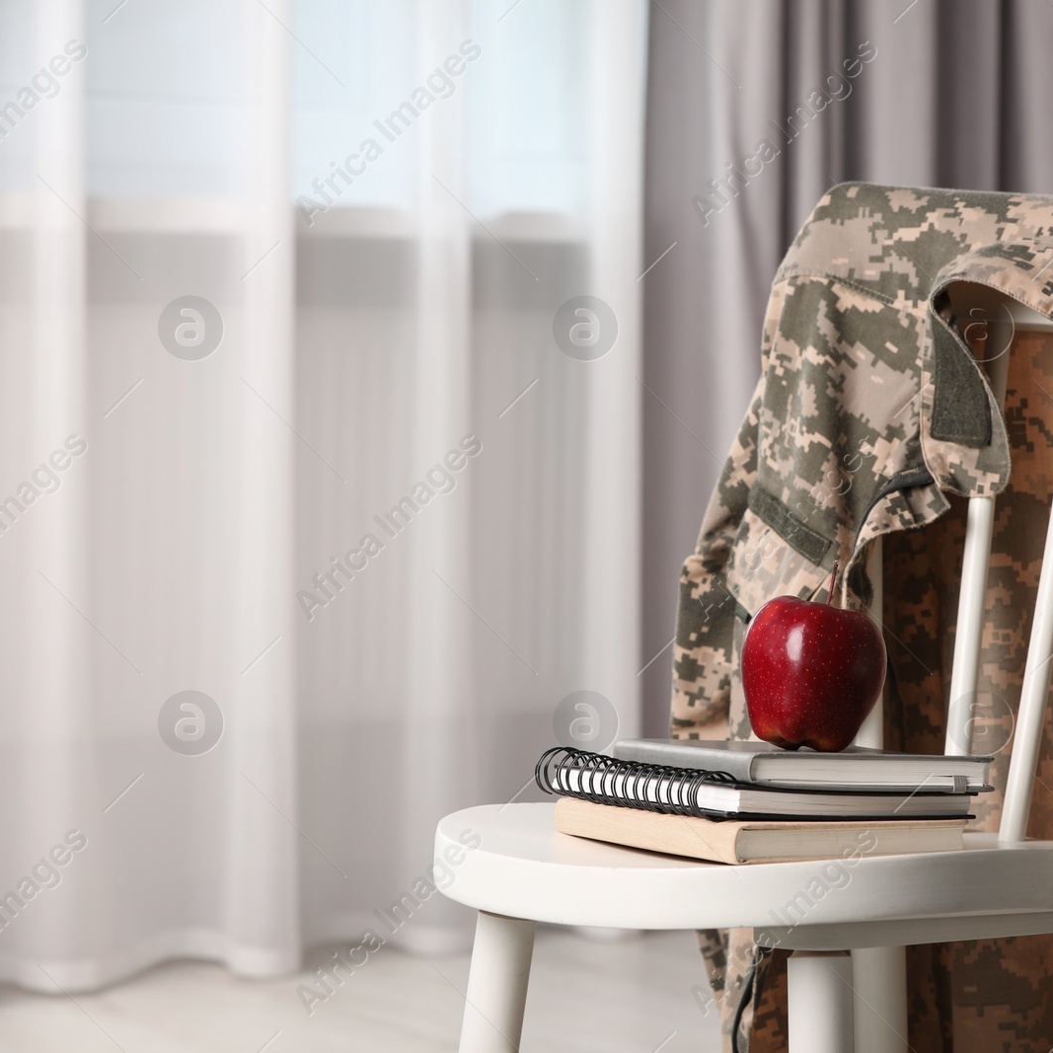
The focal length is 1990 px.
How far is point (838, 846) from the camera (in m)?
0.956
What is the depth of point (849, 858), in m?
0.950
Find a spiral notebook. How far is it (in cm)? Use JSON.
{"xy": [724, 791], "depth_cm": 94.7}
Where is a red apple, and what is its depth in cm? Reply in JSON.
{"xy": [811, 671], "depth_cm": 101.9}
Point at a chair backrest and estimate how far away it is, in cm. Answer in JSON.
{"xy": [1043, 599], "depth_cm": 115.3}
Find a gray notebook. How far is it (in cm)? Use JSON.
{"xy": [812, 765], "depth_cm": 96.3}
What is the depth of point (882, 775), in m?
0.980
